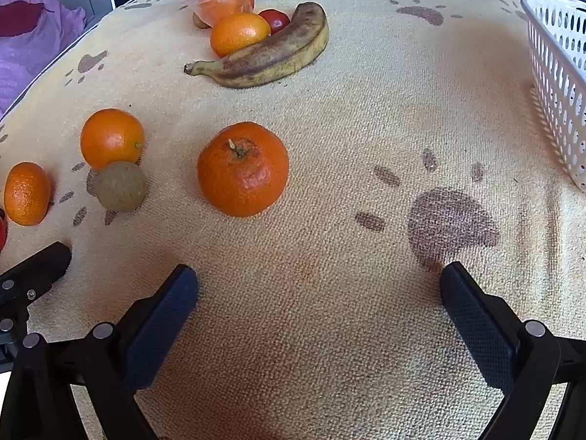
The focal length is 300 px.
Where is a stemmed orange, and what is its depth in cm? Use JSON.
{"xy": [243, 169], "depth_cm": 11.1}
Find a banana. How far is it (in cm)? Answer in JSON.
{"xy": [266, 55], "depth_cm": 17.0}
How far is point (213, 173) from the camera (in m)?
0.114
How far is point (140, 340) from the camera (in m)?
0.062
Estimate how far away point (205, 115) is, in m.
0.174
